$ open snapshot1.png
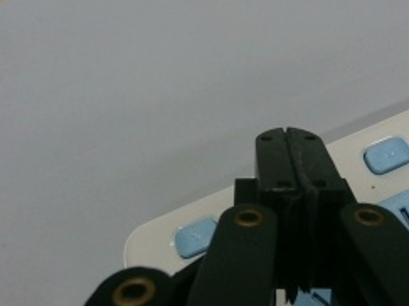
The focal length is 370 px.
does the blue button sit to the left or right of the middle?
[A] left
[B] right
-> B
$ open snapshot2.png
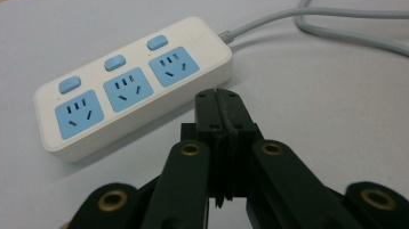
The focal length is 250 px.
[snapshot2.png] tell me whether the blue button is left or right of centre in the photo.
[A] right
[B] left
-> B
